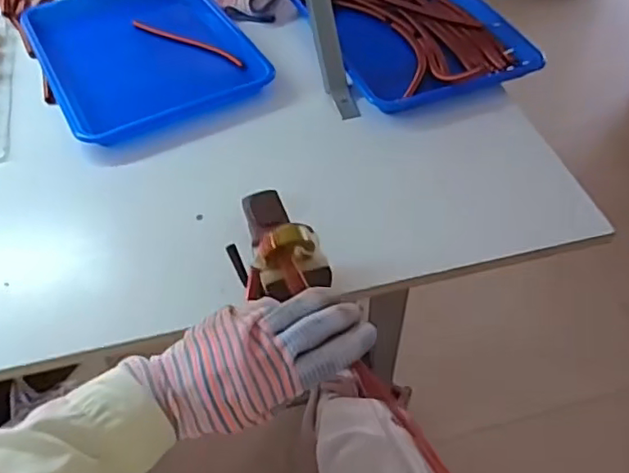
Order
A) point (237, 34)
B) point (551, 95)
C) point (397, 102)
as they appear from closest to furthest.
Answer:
point (397, 102) → point (237, 34) → point (551, 95)

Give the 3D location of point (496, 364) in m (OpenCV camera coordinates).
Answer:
(0.424, 0.296, 1.357)

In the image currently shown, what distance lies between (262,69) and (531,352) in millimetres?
946

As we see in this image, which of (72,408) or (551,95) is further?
(551,95)

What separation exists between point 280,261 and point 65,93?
43.4cm

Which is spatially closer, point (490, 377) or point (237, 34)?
point (237, 34)

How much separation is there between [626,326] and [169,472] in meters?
1.000

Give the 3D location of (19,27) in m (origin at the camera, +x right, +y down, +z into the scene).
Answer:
(-0.410, -0.291, 0.812)

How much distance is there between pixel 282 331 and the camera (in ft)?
1.197

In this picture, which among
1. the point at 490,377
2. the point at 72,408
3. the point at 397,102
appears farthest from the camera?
the point at 490,377

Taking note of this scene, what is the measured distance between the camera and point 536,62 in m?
0.713

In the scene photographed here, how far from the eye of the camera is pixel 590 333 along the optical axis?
4.223 ft

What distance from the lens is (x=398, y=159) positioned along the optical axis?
0.659 m

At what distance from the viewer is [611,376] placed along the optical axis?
1262mm

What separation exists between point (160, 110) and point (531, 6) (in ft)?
7.162

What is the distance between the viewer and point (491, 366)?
136.1 cm

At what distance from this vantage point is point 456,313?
1393mm

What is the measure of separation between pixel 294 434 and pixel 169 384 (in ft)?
2.632

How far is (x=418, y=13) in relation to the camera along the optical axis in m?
0.814

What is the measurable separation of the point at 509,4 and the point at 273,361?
2.375m

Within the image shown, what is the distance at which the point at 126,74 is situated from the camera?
74.4 cm

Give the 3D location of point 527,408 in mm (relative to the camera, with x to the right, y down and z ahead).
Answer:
(484, 389, 1324)

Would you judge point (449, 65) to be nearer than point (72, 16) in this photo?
Yes
